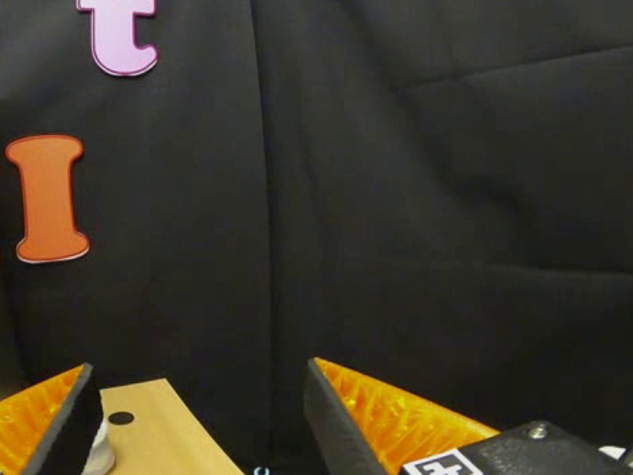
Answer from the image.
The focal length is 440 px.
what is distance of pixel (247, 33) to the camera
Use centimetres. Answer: Around 108.2 centimetres.
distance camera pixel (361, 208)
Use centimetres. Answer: Around 99.8 centimetres.
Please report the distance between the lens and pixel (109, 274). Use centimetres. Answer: Around 96.7 centimetres.
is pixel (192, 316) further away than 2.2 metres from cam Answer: No.
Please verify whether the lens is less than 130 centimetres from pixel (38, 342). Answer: Yes.
